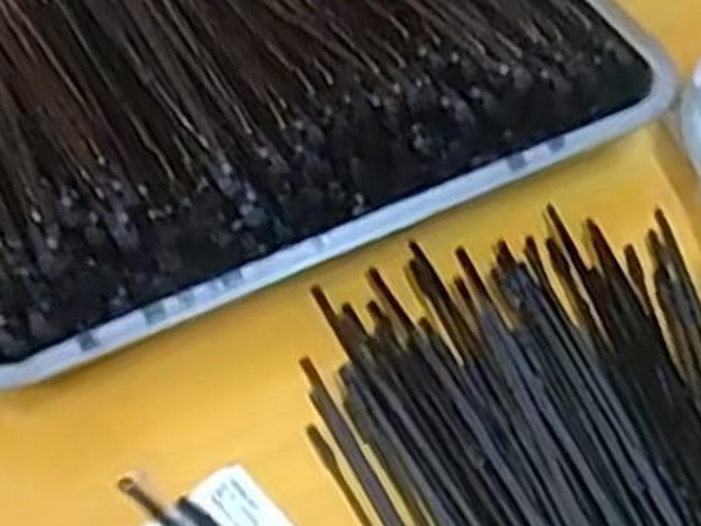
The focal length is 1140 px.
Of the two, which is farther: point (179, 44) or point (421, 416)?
point (179, 44)

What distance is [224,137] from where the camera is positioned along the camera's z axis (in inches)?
18.86

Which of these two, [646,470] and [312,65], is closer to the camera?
[646,470]

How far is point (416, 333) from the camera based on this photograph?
0.48 metres

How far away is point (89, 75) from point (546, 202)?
0.698 ft

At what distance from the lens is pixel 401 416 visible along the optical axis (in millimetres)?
455

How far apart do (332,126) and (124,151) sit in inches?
3.40

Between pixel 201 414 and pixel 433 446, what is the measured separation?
96 millimetres

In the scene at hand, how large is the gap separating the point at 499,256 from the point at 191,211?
0.457ft

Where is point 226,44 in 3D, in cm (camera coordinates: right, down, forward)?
(-5.6, -9.9, 52.3)

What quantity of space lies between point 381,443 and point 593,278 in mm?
121

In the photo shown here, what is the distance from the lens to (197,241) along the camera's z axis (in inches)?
18.13

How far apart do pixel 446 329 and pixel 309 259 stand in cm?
7.0

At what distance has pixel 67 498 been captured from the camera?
0.44 m

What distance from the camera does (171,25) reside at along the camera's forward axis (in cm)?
53.4

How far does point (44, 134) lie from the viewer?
0.49 m

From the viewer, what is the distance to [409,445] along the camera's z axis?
0.45 m

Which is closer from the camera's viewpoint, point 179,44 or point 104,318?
point 104,318

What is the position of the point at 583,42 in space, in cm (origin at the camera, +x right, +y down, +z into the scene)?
(10.7, -10.1, 51.6)

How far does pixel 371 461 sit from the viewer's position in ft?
1.48

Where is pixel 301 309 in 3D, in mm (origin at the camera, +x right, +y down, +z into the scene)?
(-21, 20, 499)
